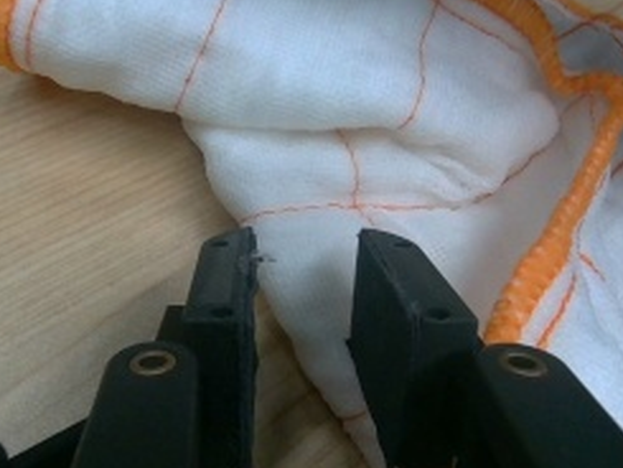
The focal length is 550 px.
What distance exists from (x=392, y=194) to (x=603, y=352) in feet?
0.17

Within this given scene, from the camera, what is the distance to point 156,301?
11.6 centimetres

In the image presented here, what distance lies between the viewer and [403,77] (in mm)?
136

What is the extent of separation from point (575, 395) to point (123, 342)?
8.2cm

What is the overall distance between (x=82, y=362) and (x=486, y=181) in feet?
0.32

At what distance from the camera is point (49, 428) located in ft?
0.32

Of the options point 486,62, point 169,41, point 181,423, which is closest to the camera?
point 181,423

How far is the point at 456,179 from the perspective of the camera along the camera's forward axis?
131 millimetres

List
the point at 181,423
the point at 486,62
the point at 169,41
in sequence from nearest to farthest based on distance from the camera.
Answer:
the point at 181,423, the point at 169,41, the point at 486,62

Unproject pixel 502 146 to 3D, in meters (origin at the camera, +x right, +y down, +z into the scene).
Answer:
(0.044, -0.020, 0.134)

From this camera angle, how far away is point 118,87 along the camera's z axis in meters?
0.13

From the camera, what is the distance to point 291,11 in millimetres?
134

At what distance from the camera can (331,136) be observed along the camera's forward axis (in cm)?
12.3

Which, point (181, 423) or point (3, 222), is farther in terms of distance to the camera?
point (3, 222)

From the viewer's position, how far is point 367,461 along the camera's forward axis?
0.352 ft

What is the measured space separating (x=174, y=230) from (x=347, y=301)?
4.7cm

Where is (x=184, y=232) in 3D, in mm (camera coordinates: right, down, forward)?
(-30, 0, 126)

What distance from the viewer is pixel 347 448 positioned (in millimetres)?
108

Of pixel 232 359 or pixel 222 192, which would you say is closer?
pixel 232 359

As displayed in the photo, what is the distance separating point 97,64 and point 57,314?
0.05 m

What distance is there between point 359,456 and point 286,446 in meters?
0.01

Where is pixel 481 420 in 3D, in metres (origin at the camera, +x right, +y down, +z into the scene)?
(0.020, 0.023, 0.068)
